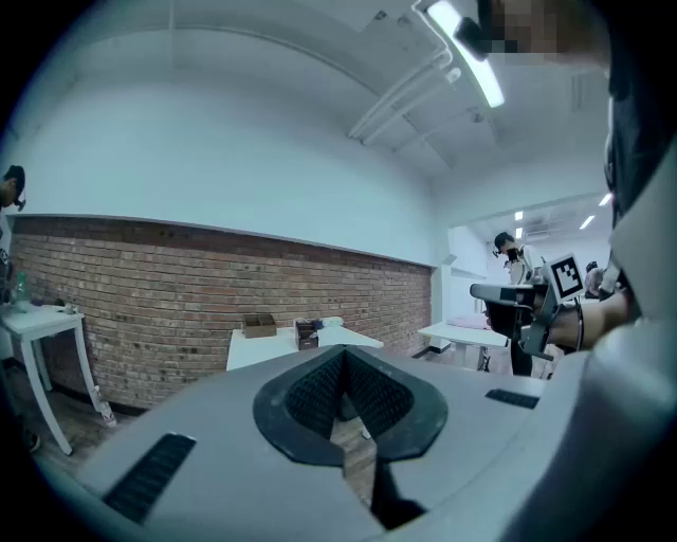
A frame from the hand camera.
The spot at pixel [384, 397] is at a depth of seven centimetres.
The spot at pixel [409, 344] is at a depth of one hundred ninety-four centimetres.
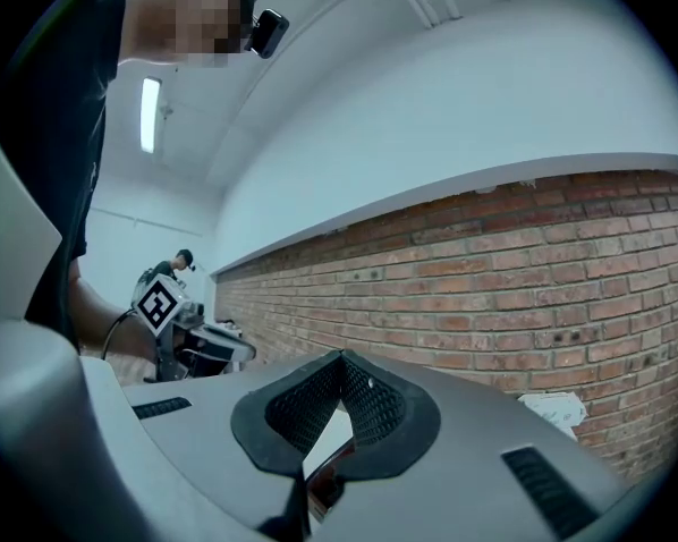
The spot at pixel [303, 306] is at a depth of ninety-two centimetres.
The spot at pixel [194, 160] is at a depth of two hundred four centimetres.
